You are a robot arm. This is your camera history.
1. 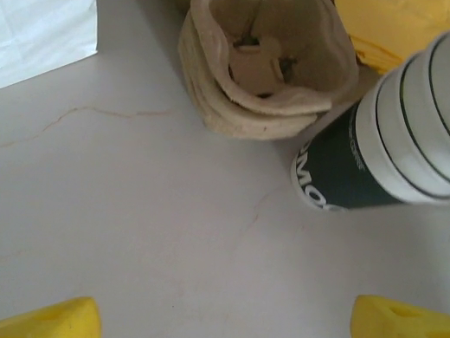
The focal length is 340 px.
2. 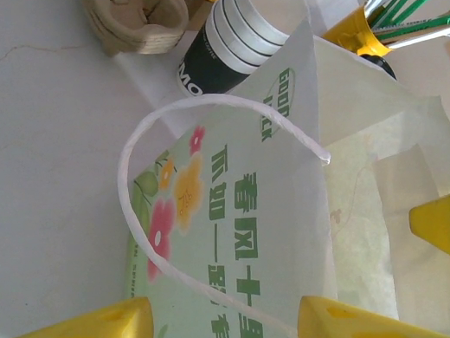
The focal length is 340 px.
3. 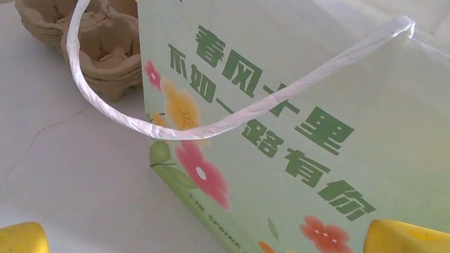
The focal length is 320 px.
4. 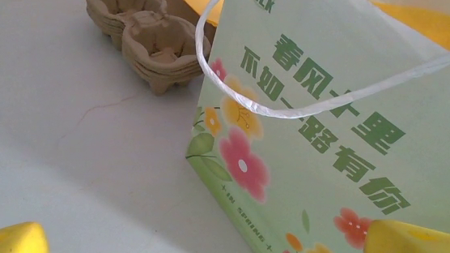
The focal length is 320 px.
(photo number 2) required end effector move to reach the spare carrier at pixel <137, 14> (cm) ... left 9.9, up 8.2 and forward 36.6
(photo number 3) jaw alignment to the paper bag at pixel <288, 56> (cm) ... right 3.2 and up 4.1
